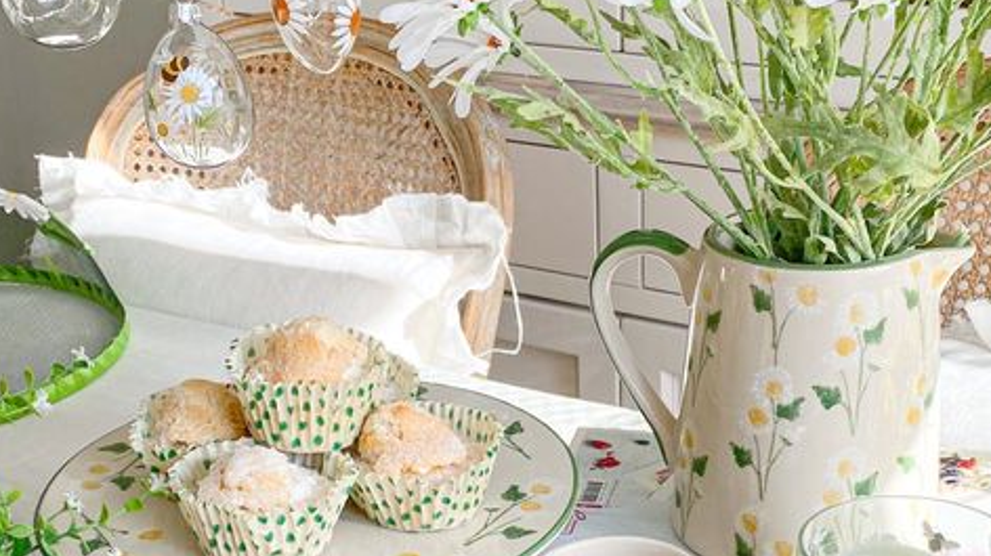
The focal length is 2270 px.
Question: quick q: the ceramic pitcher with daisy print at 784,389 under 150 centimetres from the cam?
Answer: Yes.

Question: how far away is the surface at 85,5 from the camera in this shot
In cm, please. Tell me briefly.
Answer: 88.6 centimetres.

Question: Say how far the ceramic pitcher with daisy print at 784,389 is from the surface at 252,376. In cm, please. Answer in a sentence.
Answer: The distance is about 23.9 centimetres.

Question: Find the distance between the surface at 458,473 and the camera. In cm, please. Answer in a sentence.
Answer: The camera is 97.3 centimetres from the surface at 458,473.

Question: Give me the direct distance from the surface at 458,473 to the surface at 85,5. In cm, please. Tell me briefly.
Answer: Somewhere around 24.7 centimetres.

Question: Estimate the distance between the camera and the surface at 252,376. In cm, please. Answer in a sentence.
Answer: It's about 101.1 centimetres away.

